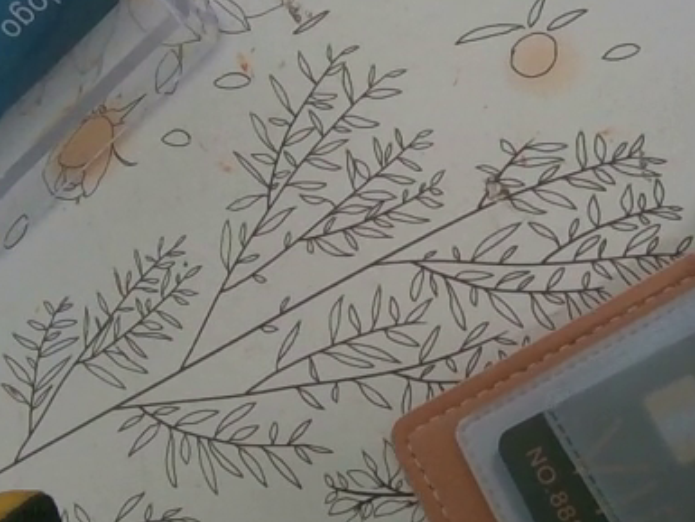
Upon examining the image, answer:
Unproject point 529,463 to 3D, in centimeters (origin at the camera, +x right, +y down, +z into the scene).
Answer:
(2.8, 3.1, 10.6)

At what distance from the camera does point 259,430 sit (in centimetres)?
12.9

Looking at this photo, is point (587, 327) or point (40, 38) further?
point (40, 38)

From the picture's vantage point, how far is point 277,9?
0.139 m

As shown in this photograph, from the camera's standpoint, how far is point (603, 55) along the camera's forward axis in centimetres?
11.9

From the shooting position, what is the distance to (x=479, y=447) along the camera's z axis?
0.110 metres

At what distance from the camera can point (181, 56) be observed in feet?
0.469

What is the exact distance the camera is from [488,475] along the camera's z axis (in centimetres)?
10.9

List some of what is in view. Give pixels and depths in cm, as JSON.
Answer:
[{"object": "tan cover", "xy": [450, 512], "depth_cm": 11.5}, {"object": "floral cloth", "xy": [414, 42], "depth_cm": 13.0}]

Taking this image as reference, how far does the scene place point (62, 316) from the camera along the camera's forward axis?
0.144 metres

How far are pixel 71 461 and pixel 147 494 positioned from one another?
1.8 cm

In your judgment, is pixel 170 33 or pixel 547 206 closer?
pixel 547 206

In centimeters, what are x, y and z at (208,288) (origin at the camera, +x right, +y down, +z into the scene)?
(-2.6, 0.5, 13.6)

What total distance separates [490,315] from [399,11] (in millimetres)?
58

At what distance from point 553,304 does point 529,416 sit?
0.020 m

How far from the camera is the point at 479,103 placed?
4.91 inches

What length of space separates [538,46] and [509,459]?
0.231 feet
